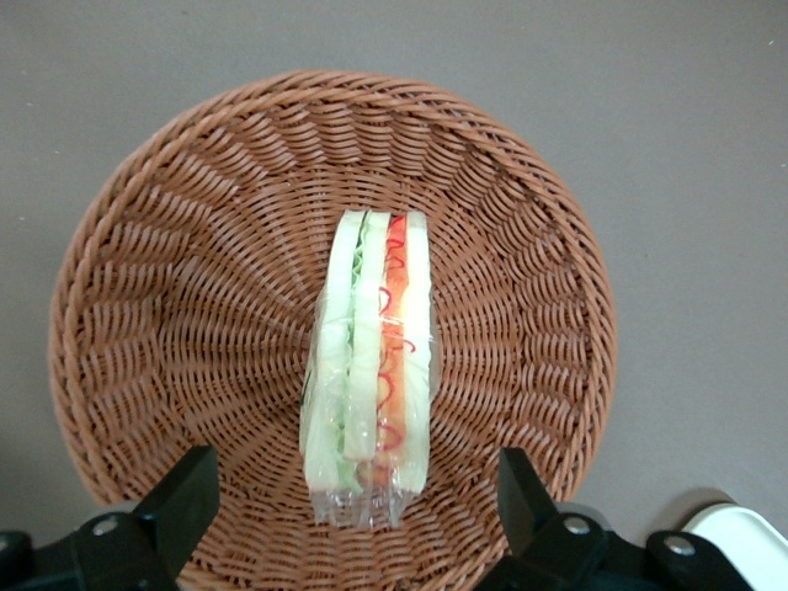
[request] Operator check: the basket located at (x=161, y=308) left or right of TCP?
[reply] left
[request] What horizontal-and-vertical displacement aligns the gripper with the sandwich located at (x=373, y=365)? Measure in cm.
[reply] 0.2 right, 1.9 up
[request] I'm the arm. In my wrist camera, how far is the basket located at (x=161, y=308) above or below where I'm pointing? Measure in cm.
[reply] 2.9 up
[request] Forward distance along the approach axis, fingertips to the sandwich located at (x=373, y=365)? Measure in cm. Digits only.
[reply] 4.2
